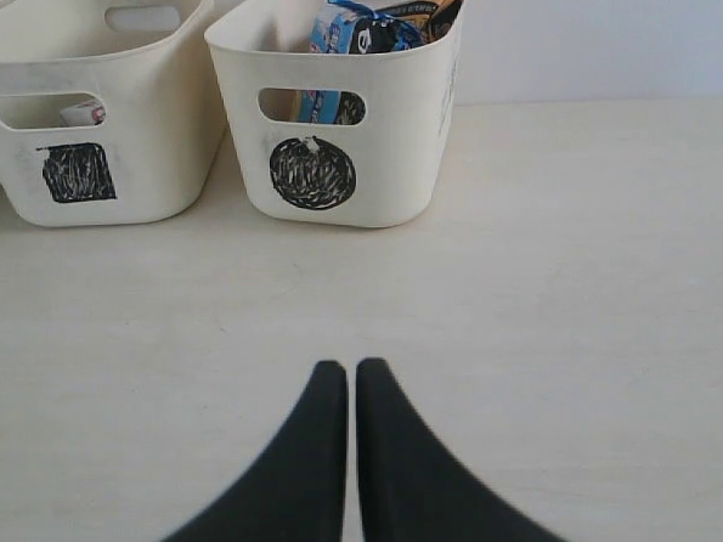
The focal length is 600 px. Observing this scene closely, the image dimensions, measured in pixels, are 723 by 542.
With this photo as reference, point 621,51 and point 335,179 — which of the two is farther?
point 621,51

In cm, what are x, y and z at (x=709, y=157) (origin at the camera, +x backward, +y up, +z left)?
(-53.9, 10.2, -31.0)

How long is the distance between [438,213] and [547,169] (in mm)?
123

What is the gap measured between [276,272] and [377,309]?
8.4 centimetres

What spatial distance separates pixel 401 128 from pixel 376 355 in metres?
0.157

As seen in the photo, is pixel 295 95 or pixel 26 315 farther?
pixel 295 95

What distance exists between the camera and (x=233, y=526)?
0.065 m

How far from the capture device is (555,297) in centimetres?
40.1

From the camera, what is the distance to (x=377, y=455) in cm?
8.3

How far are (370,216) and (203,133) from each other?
0.558ft

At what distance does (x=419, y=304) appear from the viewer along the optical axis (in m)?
0.400

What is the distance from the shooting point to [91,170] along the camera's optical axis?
0.448 m

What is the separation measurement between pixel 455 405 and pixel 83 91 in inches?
12.57

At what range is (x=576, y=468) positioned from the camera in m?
0.303

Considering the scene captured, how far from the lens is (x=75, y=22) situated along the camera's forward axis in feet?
1.936

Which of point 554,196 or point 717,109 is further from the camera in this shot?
point 717,109

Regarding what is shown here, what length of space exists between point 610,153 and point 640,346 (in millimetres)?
251

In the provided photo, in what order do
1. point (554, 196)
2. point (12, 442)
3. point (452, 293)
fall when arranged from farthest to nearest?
point (554, 196), point (452, 293), point (12, 442)

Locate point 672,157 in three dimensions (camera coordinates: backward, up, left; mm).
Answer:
(-541, 102, -279)

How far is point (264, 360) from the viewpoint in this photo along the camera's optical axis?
14.46 inches

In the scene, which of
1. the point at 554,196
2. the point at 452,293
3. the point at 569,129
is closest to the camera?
the point at 452,293

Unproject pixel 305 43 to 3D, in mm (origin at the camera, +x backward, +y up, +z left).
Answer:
(-588, 227, 56)

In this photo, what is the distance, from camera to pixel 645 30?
0.597 metres
